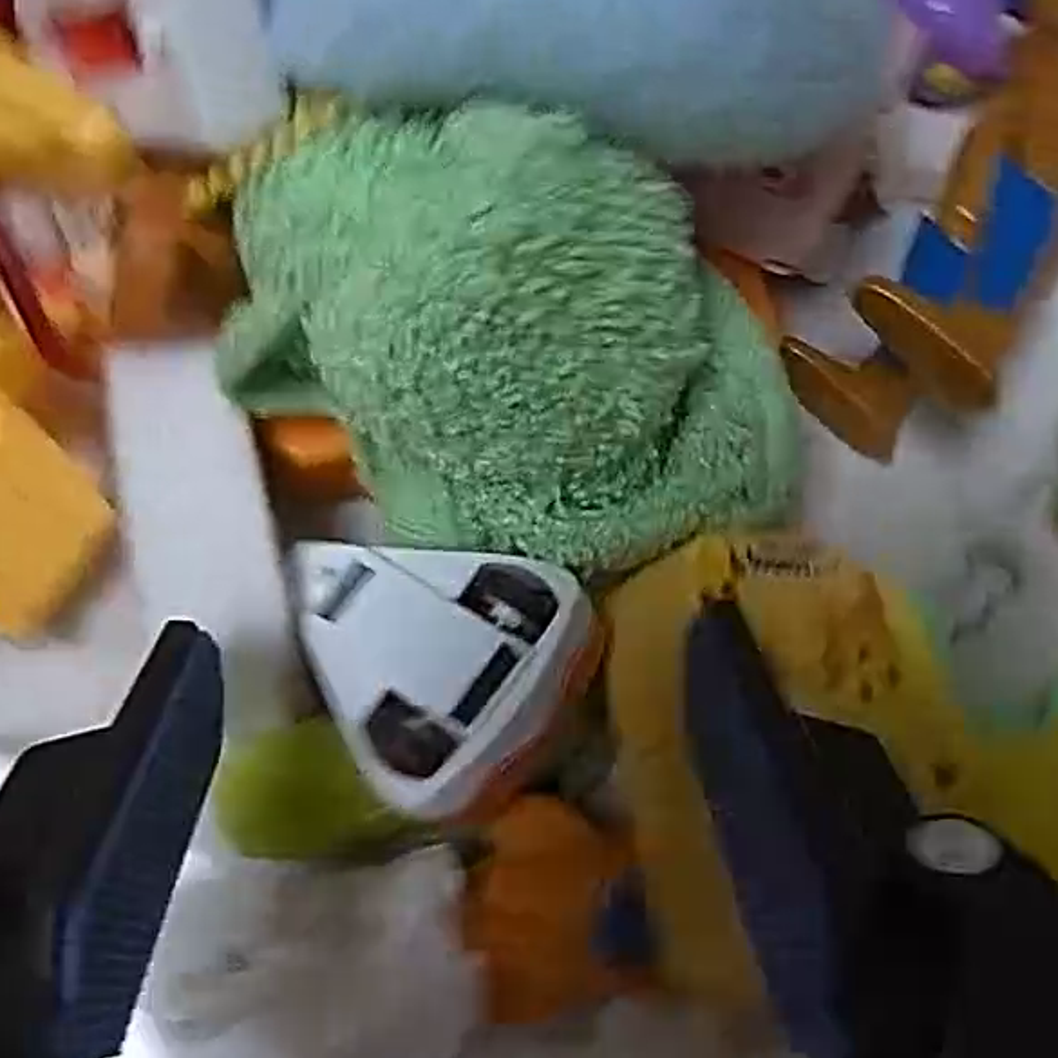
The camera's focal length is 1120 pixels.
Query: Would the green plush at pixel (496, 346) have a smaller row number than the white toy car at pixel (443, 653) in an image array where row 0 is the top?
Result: yes
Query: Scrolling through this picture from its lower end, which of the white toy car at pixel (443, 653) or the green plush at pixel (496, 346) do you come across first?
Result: the white toy car
